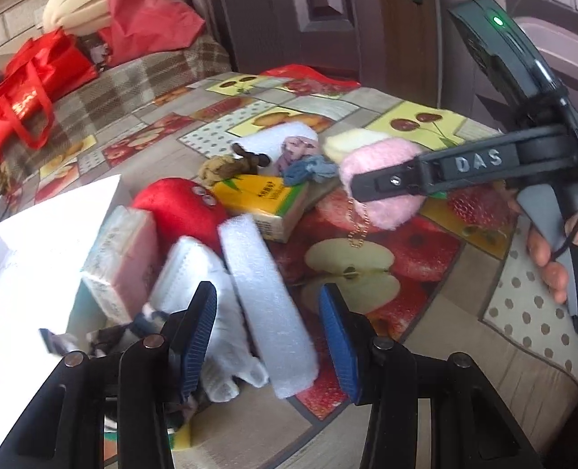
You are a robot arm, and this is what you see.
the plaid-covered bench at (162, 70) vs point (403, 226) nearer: Point (403, 226).
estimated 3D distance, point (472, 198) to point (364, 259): 0.13 m.
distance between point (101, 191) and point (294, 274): 0.21 m.
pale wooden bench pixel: Pale wooden bench not visible.
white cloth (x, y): (232, 358)
